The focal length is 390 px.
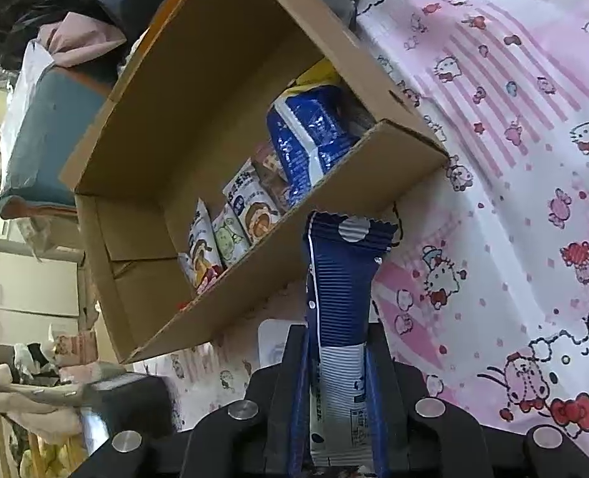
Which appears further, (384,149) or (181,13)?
(181,13)

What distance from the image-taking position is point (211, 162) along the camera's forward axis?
1.179 ft

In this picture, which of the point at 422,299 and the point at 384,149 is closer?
the point at 384,149

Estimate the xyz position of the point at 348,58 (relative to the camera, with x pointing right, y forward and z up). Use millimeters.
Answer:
(24, 167, 86)

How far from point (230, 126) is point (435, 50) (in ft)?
0.64

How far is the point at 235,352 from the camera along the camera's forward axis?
1.068 feet

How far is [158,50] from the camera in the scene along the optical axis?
0.831ft

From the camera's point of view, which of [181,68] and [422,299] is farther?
[181,68]

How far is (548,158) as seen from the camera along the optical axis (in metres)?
0.16

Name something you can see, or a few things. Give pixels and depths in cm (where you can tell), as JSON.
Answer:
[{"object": "tall blue snack packet", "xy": [342, 286], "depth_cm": 10.8}, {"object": "teal cushion", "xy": [45, 136], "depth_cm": 65.9}, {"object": "box", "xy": [258, 286]}, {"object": "blue bag", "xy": [311, 142], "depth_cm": 22.9}]

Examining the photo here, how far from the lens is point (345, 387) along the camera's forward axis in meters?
0.10

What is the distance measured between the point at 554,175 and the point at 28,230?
110.6cm

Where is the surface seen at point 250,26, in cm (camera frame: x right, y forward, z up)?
(-3.8, 26.8, 16.6)

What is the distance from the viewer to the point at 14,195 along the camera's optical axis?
1.819 feet

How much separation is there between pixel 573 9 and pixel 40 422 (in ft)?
5.98

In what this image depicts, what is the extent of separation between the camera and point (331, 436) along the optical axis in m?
0.10

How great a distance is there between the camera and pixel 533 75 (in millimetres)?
164

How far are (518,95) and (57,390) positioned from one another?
5.797 feet
